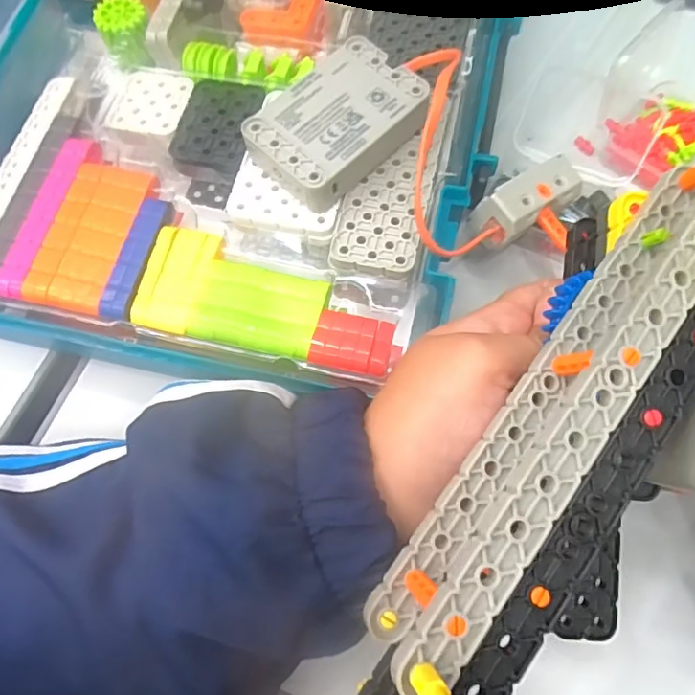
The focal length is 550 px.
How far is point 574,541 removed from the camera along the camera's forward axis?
0.419 ft

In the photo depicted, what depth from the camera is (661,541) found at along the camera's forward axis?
22.8 centimetres

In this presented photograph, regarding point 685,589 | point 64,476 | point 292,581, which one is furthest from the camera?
point 685,589

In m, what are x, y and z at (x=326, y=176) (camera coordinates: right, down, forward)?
(-0.009, -0.073, 0.233)

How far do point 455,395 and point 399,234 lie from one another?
0.10 metres

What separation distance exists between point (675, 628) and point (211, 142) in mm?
293

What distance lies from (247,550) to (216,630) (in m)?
0.03

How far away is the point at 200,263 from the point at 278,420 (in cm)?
9.2

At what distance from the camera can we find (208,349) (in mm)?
230

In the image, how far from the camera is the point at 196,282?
0.24 metres

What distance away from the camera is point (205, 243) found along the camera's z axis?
24.4 cm

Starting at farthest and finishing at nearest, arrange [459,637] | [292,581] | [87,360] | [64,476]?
[87,360] > [64,476] > [292,581] > [459,637]

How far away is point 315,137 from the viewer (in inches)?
9.43

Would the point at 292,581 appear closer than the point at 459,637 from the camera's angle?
No

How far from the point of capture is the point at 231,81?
0.925 feet

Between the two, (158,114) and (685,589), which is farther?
(158,114)

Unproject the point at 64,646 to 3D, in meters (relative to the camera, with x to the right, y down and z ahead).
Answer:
(-0.091, 0.097, 0.177)

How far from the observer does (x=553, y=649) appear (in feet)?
0.70

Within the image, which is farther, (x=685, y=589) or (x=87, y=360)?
(x=87, y=360)

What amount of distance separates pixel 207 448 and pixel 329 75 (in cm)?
17.8

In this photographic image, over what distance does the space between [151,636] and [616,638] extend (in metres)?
0.17

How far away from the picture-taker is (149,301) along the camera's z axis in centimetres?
23.6

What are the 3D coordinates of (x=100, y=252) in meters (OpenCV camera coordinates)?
(-0.110, -0.042, 0.243)
